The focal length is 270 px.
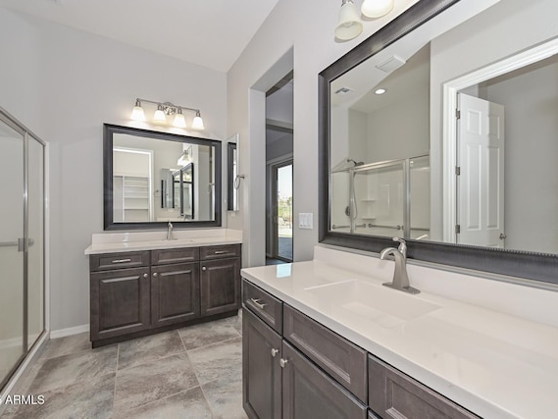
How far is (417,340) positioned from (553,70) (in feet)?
2.95

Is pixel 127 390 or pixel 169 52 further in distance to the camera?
pixel 169 52

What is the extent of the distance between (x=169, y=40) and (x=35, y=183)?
1837 mm

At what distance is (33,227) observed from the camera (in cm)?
228

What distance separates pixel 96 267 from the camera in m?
2.27

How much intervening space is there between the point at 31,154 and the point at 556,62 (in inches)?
127

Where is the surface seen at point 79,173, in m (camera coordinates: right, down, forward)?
(-1.93, -0.35, 2.65)

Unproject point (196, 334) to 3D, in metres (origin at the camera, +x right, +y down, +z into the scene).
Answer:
(-0.78, 1.18, 2.54)

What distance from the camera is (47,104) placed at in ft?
8.28

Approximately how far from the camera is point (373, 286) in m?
1.16

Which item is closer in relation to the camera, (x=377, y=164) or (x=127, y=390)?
(x=377, y=164)

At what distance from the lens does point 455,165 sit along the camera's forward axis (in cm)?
105

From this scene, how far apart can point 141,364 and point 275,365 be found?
4.87ft

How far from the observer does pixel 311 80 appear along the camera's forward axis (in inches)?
72.0

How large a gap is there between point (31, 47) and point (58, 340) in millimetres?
2631

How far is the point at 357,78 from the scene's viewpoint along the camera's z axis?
1494 millimetres

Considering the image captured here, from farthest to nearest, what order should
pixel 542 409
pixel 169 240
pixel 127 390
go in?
pixel 169 240
pixel 127 390
pixel 542 409

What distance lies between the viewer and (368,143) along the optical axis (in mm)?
1467

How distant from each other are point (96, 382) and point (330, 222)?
1.92 m

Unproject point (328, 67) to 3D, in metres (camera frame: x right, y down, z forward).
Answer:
(0.31, -0.89, 1.65)

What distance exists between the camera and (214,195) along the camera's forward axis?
10.8 ft

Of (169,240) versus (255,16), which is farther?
(169,240)

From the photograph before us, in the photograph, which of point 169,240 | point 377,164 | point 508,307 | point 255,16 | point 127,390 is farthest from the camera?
point 169,240
